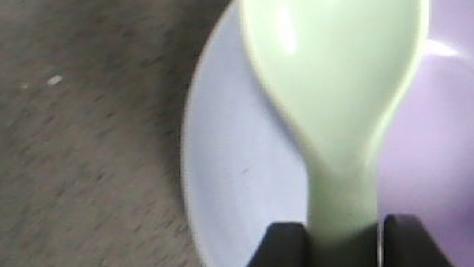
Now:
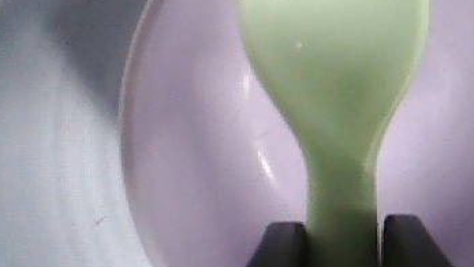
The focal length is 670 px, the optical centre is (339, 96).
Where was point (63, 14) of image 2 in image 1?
hidden
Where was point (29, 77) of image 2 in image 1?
[228, 64]
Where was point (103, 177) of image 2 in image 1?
[255, 139]
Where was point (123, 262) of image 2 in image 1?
[259, 198]
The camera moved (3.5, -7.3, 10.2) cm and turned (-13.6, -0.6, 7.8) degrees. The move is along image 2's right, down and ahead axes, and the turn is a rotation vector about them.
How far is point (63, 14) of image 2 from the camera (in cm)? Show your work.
Match in image 1: hidden, so can't triangulate
Estimated depth ≈ 19.3 cm
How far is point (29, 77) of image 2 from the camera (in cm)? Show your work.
Match in image 1: (228, 64)
Lens distortion: small
With the camera's turn undone = (228, 64) rotated by (13.6, 0.6, -7.8) degrees = (217, -84)
Shift in x = 217 − 29 = 188 px
Pixels from centre = 217 − 339 = -122 px
Depth = (focal length × move right − pixels from centre × move ahead) / shift = (670 × 3.5 − (-122) × 10.2) / 188 = (2345 − (-1244.4)) / 188 = 3589.4 / 188 = 19.1 cm
